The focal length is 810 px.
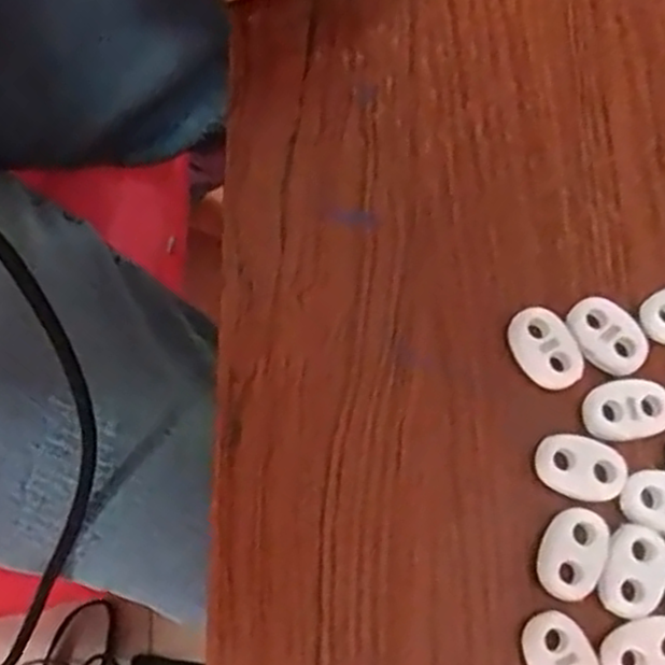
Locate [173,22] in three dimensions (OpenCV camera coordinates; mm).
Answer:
(-78, -152, 398)

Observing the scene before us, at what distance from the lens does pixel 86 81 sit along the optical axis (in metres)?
0.411

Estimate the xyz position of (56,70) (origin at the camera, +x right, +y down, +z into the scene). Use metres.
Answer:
(-0.140, -0.133, 0.407)

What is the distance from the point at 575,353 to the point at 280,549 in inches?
3.61

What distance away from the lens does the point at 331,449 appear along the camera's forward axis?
0.211 meters

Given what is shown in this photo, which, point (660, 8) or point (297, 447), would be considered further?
point (660, 8)

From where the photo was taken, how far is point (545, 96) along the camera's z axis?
240mm

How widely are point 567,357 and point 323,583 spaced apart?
0.283 ft

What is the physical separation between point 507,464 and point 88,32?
31.0 centimetres

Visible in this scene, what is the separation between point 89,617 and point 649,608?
0.562 m

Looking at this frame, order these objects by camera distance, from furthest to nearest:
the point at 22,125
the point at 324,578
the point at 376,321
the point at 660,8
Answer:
the point at 22,125 → the point at 660,8 → the point at 376,321 → the point at 324,578

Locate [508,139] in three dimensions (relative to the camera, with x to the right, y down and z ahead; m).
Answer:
(0.050, -0.055, 0.237)

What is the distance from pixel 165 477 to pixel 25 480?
0.192 feet

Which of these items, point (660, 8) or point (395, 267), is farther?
point (660, 8)

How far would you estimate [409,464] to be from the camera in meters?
0.210

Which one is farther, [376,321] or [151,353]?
[151,353]

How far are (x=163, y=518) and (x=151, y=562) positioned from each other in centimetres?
2.2

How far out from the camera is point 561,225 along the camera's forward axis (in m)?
0.230

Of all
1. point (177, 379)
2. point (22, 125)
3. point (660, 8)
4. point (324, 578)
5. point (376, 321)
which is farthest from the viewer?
point (22, 125)

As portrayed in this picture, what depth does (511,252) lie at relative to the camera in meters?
0.227

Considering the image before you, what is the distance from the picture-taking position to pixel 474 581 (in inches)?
7.97

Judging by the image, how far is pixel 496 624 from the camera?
7.89 inches

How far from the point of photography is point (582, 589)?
199 millimetres
